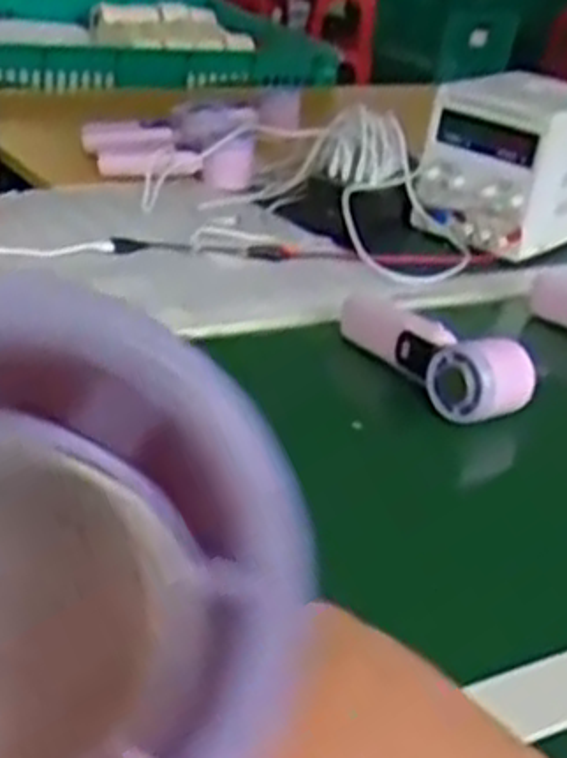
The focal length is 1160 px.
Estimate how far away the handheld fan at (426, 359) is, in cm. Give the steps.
Edges: (339, 330), (534, 392)
True size ≈ 15.8 cm
Size in pixels = √((534 − 339)² + (392 − 330)²) = 205 px
Depth = focal length × true size ÷ size in pixels = 1160 × 15.8 ÷ 205 = 89.4 cm
